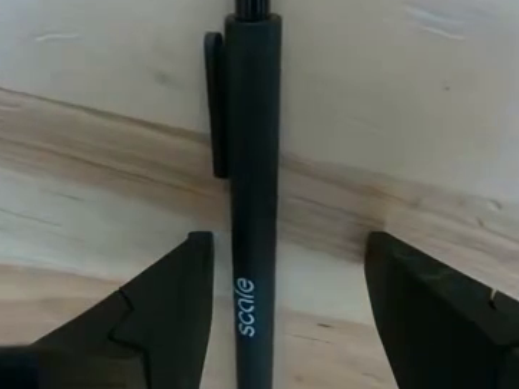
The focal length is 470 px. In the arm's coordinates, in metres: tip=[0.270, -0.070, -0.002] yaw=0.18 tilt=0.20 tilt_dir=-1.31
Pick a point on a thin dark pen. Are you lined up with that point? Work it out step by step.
Thin dark pen: pixel (255, 167)
Going straight down, the gripper lands at: (288, 224)
Error right in the image ≈ -0.008 m
Error up in the image ≈ 0.022 m
Image right, in the arm's axes = (cos(yaw), sin(yaw)) = (cos(0.18), sin(0.18)) = (0.984, 0.179)
Image up, in the arm's axes = (-sin(yaw), cos(yaw)) = (-0.179, 0.984)
Move = error right * image right + error up * image up = -0.008 * (0.984, 0.179) + 0.022 * (-0.179, 0.984) = (-0.012, 0.020) m
Goal = tip + move = (0.270, -0.070) + (-0.012, 0.020) = (0.258, -0.050) m
Length of the move = sqrt((-0.012)^2 + 0.020^2) = 0.023 m
Lined up (within 0.02 m)? 0.023 >= 0.02, so no
